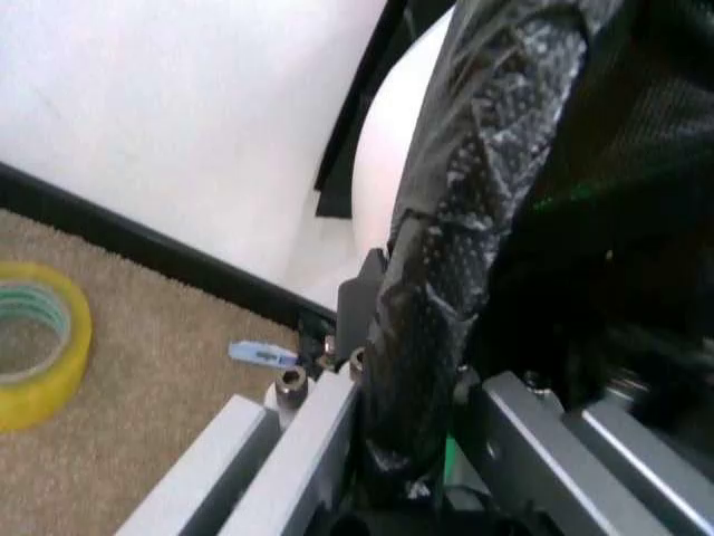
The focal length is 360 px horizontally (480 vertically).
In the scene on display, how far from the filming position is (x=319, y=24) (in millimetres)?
349

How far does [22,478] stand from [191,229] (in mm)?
248

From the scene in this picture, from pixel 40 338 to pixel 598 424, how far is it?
0.491 m

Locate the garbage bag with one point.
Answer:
[424, 279]

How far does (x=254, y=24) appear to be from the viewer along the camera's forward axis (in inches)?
13.58

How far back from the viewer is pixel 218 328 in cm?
50.9

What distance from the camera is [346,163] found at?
0.379m

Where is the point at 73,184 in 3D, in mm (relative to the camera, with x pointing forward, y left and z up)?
(426, 335, 75)

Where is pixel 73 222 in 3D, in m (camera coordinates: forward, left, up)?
(0.444, 0.349, 0.043)

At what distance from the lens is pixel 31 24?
33.3cm

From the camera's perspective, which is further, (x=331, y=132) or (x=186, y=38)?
(x=331, y=132)

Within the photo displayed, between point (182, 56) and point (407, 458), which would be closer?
point (407, 458)

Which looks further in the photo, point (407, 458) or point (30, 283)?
point (30, 283)

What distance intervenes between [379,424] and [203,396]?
43.2cm

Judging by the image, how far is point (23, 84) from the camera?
1.186ft

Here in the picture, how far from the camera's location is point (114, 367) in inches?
16.19

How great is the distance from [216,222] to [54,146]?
180mm

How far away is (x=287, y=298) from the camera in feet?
1.786
